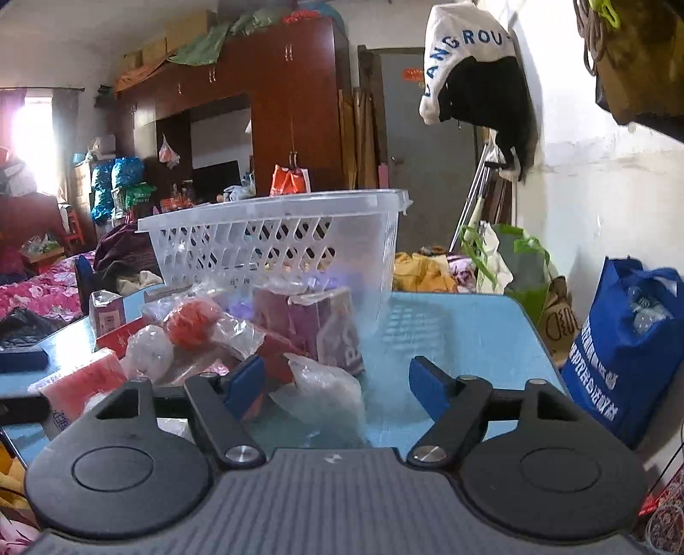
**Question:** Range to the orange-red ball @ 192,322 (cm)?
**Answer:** Roughly 20.4 centimetres

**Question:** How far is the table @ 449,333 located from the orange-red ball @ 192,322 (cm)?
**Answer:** Roughly 22.5 centimetres

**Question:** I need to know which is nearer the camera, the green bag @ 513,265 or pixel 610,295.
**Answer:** Pixel 610,295

